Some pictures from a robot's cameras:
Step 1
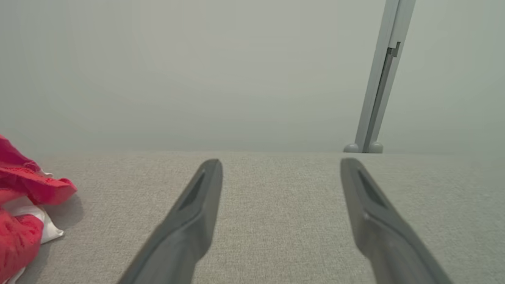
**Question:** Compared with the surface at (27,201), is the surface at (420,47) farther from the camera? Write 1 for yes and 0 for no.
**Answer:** 1

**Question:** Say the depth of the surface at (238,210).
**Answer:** 32.1 cm

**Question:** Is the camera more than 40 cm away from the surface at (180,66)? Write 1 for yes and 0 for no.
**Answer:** 1

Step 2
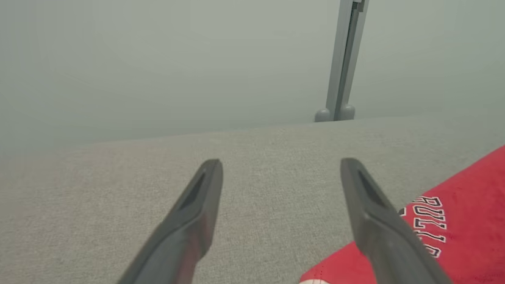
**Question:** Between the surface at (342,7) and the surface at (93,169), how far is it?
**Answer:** 55.2 cm

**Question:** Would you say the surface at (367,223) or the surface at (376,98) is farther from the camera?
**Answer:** the surface at (376,98)

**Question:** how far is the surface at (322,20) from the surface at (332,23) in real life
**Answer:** 2.4 cm

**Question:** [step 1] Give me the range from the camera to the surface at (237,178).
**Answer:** 38.2 cm

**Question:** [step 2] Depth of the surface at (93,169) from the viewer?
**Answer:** 35.7 cm

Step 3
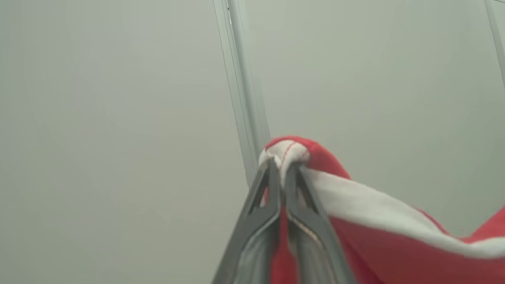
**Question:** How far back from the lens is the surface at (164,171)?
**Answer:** 54.4 cm

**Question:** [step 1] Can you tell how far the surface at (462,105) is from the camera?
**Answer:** 72.4 cm

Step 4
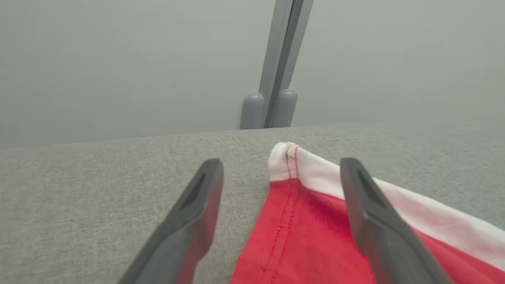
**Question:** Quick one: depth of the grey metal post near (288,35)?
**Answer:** 50.0 cm

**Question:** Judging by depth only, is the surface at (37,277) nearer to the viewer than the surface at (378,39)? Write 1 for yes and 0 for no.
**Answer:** 1

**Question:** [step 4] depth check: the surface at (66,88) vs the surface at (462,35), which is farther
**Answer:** the surface at (462,35)

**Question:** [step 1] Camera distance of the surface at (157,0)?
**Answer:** 60.5 cm

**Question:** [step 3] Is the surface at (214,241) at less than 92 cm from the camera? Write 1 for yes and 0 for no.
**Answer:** 1

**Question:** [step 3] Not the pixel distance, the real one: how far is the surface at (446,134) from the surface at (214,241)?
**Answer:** 74.3 cm

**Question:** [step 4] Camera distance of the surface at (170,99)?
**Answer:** 50.1 cm

